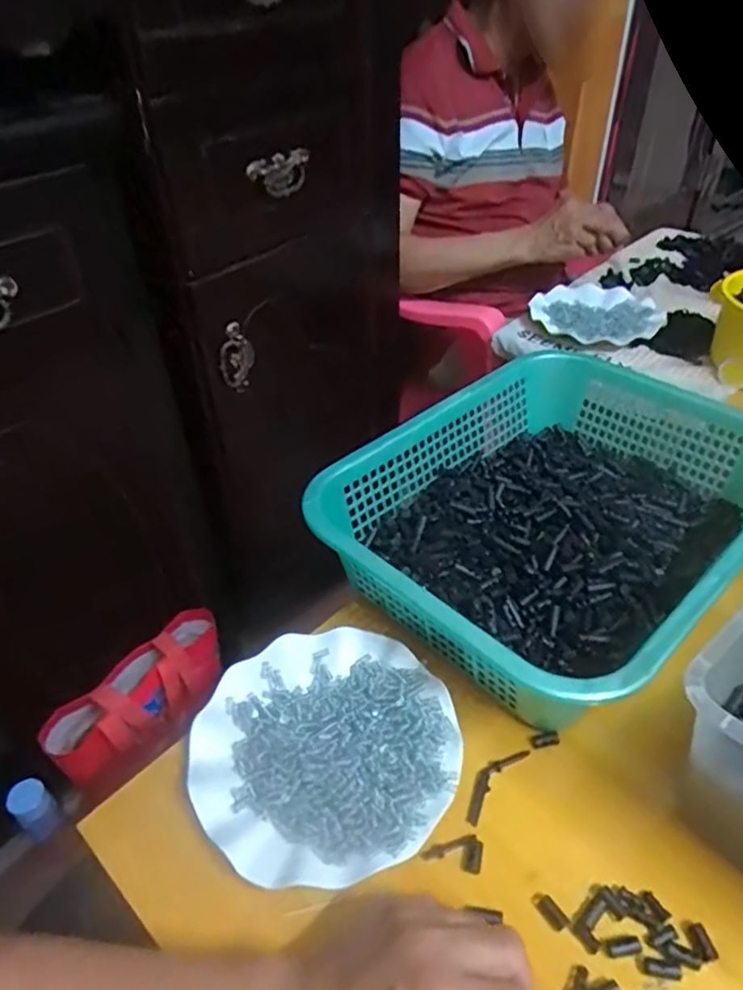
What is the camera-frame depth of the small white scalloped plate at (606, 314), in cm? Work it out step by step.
Edge pixels: (528, 311), (666, 318)
Physical size parallel to the image plane ≈ 20.5 cm
Apparent size = √((666 - 528)² + (318 - 311)²) = 138 px
Focal length ≈ 650 px
Distance = focal length × physical size / apparent size = 650 × 20.5 / 138 = 96.6 cm
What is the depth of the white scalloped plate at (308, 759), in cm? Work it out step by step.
Edge pixels: (187, 759), (463, 759)
Physical size parallel to the image plane ≈ 19.4 cm
Apparent size = 463 - 187 = 276 px
Distance = focal length × physical size / apparent size = 650 × 19.4 / 276 = 45.7 cm
